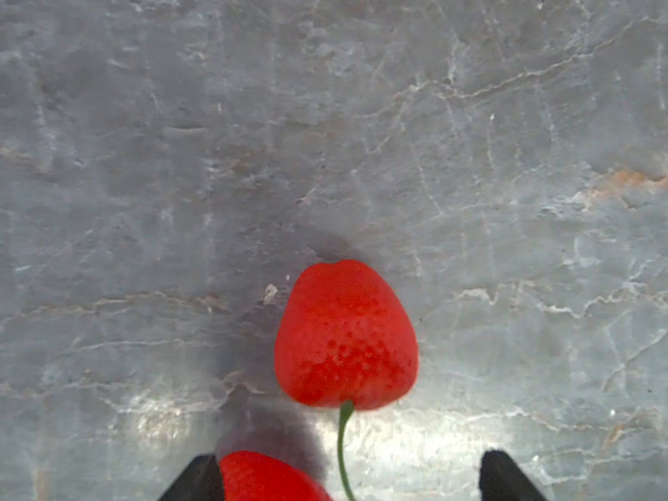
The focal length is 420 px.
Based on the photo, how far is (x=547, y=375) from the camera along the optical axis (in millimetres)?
152

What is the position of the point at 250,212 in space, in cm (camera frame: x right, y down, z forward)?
(-2.6, -1.2, 13.3)

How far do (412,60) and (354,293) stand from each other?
75mm

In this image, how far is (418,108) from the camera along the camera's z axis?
13.9cm

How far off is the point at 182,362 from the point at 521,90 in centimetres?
14.1

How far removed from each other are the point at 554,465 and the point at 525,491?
95mm

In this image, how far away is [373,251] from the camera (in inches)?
5.50

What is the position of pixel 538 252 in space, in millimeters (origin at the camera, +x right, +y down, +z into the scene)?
(73, 0, 148)

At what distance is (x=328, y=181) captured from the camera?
0.136m

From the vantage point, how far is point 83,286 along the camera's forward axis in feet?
0.418

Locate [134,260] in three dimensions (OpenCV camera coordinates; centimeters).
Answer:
(-6.1, 0.3, 12.9)

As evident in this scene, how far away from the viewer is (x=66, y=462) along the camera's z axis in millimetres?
131

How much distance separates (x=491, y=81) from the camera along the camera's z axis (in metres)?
0.142

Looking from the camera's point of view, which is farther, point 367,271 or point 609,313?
point 609,313

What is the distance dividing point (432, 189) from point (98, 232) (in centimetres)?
10.6

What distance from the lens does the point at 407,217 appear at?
141mm

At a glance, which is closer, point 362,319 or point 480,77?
point 362,319

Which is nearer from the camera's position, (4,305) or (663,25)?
(4,305)

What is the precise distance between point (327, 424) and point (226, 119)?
0.098m

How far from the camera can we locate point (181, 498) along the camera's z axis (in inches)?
3.12

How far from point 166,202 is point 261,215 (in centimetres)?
2.9
